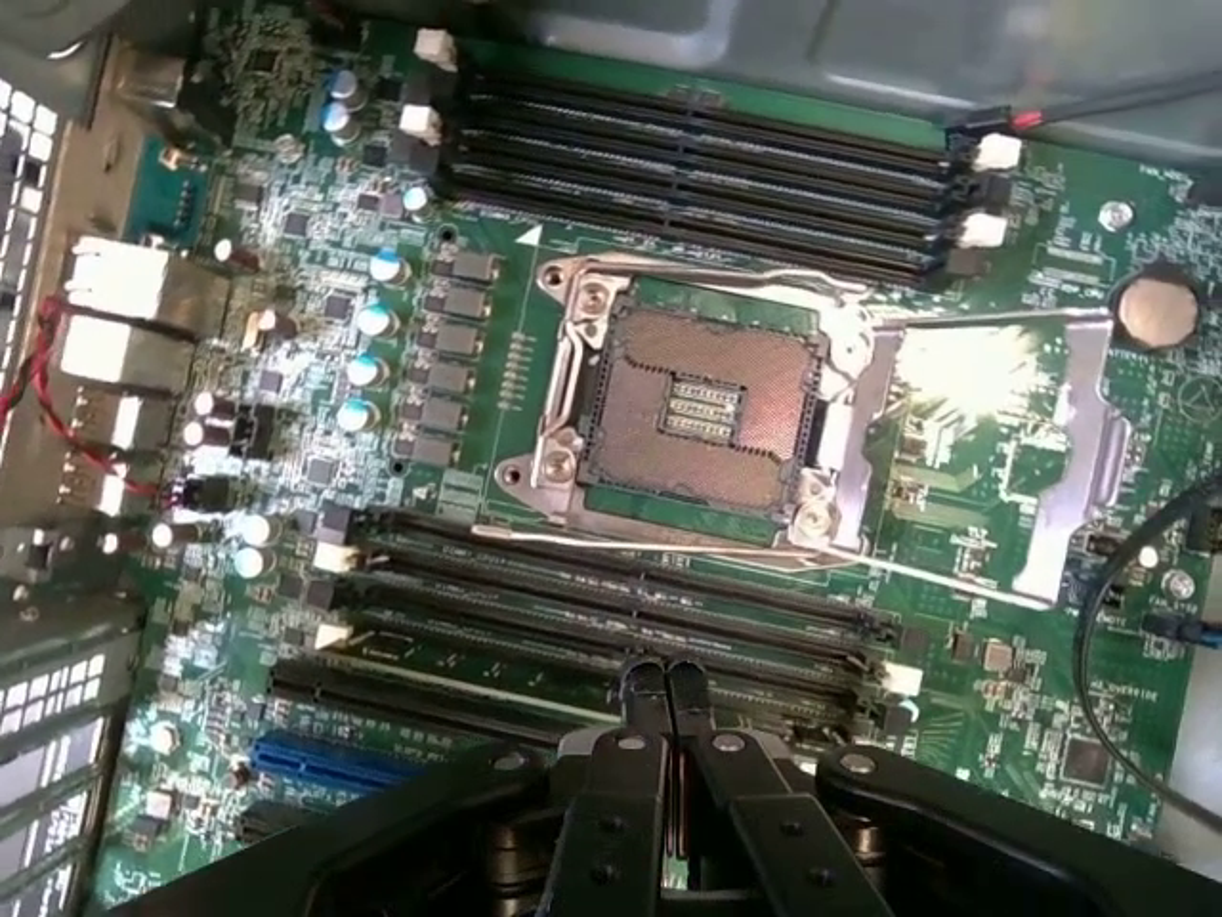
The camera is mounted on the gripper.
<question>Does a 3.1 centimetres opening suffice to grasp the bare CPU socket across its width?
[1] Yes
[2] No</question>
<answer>2</answer>
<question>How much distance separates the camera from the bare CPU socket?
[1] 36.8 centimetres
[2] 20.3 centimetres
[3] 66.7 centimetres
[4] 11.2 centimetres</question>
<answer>2</answer>
